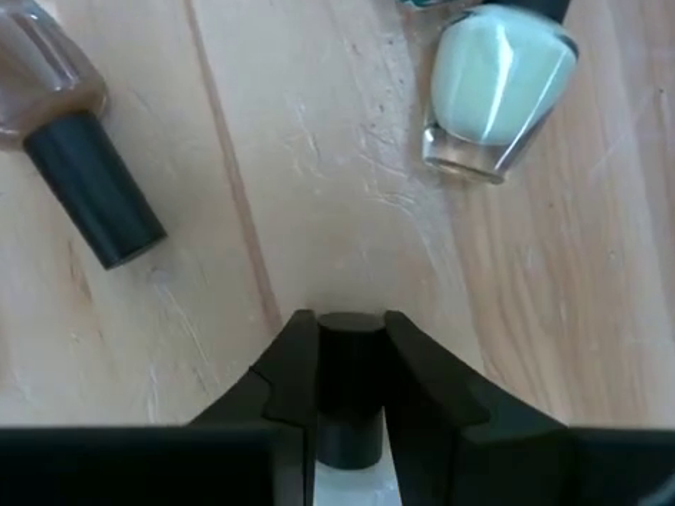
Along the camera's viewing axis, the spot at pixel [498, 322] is 103 millimeters out.
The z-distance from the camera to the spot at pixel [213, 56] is 96 millimeters.
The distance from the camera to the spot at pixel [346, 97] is 97 millimeters.
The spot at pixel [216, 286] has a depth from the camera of 102 millimeters.
